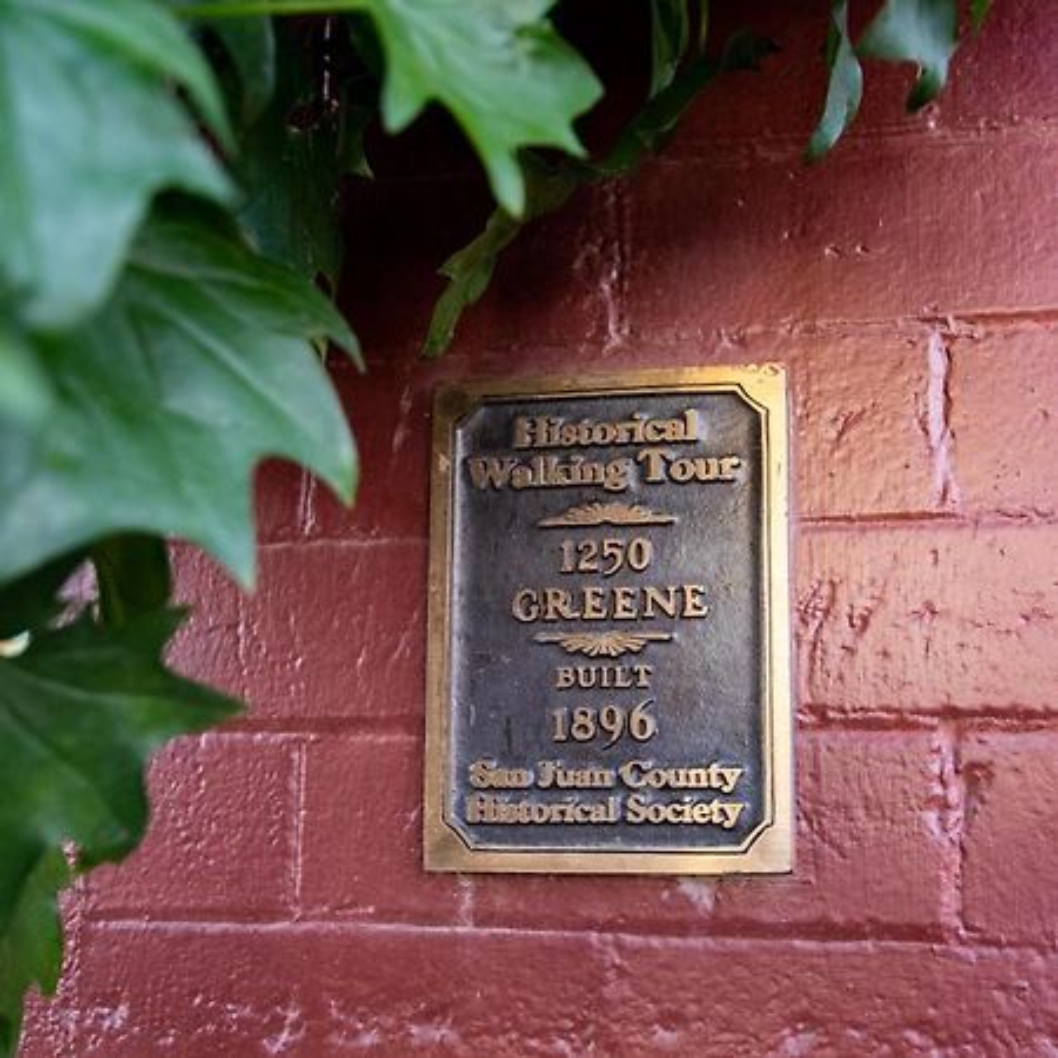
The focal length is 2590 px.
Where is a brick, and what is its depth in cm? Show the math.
Position in the image: (861, 840)
Endpoints: (774, 934), (939, 746)
Size in the image = sqrt((939 - 774)^2 + (934 - 746)^2) = 250 px
Physical size: about 9.5 cm
Distance from the camera = focal length * physical size / size in the image = 2590 * 9.5 / 250 = 98.4 cm
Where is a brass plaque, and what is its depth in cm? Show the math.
Position in the image: (612, 624)
Endpoints: (603, 868), (621, 375)
Size in the image = sqrt((621 - 603)^2 + (868 - 375)^2) = 493 px
Physical size: about 19.6 cm
Distance from the camera = focal length * physical size / size in the image = 2590 * 19.6 / 493 = 103.0 cm
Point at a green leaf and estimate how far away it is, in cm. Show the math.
Position in the image: (572, 177)
Endpoints: (422, 351), (755, 36)
Size in the image = sqrt((755 - 422)^2 + (351 - 36)^2) = 458 px
Physical size: about 17.7 cm
Distance from the camera = focal length * physical size / size in the image = 2590 * 17.7 / 458 = 100.1 cm
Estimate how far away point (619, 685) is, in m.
1.021
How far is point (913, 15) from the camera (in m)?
0.930
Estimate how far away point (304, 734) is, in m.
1.051
